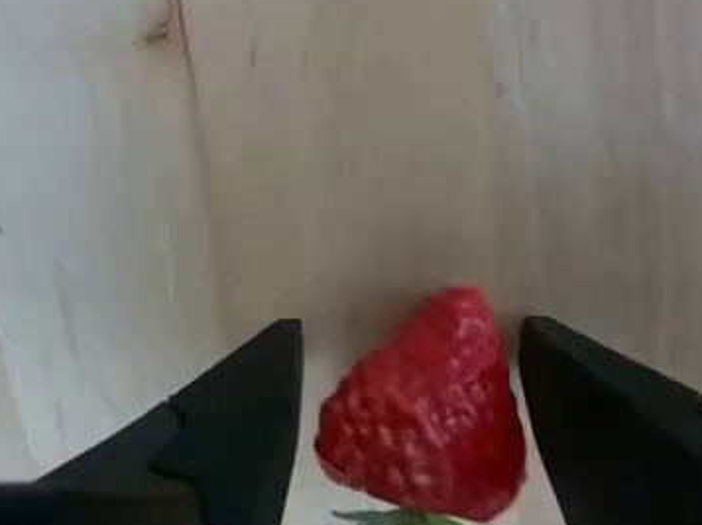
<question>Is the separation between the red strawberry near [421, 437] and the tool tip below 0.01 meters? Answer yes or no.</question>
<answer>no</answer>
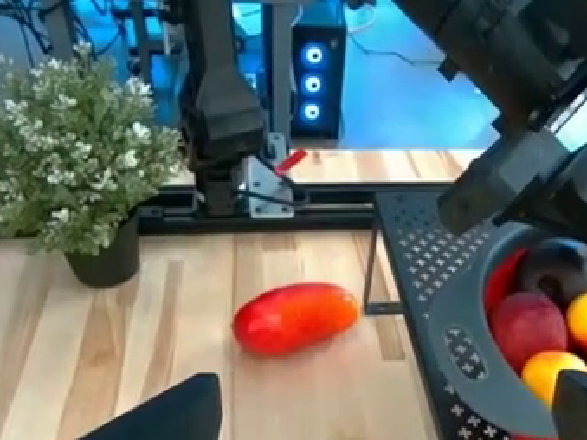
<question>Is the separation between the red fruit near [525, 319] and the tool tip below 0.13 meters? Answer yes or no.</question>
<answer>no</answer>
